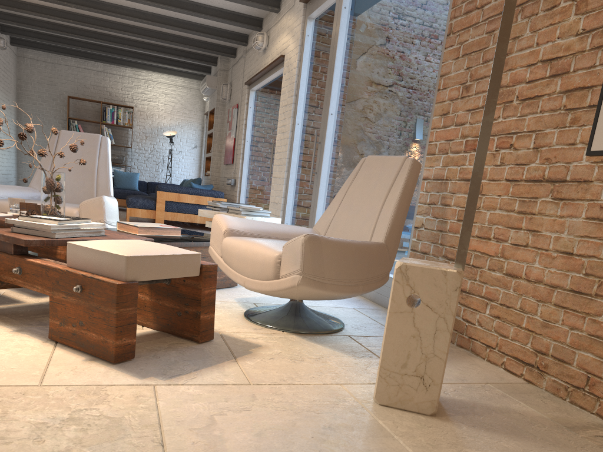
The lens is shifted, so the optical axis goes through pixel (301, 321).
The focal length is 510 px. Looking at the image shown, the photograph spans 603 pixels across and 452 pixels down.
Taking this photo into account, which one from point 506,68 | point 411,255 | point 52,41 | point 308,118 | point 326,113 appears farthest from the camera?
point 52,41

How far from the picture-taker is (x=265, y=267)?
2.50m

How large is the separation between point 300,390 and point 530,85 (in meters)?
1.79

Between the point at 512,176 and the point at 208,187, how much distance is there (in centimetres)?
658

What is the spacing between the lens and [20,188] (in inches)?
158

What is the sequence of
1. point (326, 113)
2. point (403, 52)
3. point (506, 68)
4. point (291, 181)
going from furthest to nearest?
point (291, 181) → point (326, 113) → point (403, 52) → point (506, 68)

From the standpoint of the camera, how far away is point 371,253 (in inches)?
101

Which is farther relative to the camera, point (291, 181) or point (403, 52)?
point (291, 181)

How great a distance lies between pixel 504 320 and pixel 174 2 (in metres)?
6.59

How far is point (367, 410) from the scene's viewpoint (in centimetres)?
179

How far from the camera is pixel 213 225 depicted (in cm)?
301

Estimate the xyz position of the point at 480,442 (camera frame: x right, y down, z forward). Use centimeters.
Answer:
(57, 39, 164)

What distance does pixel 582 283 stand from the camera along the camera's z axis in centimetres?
208

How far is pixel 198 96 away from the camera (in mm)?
11937

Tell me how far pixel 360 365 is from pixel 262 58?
6.23 meters

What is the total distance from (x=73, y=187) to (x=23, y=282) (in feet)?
7.81

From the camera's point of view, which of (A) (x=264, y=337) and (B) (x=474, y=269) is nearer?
(A) (x=264, y=337)

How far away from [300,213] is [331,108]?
1.21m

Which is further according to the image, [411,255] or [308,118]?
[308,118]

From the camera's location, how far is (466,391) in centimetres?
211

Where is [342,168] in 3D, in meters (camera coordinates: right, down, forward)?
(0.37, -1.38, 4.62)

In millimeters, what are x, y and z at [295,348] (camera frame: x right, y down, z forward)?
(-26, 125, 2417)

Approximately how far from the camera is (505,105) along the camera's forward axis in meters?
2.53
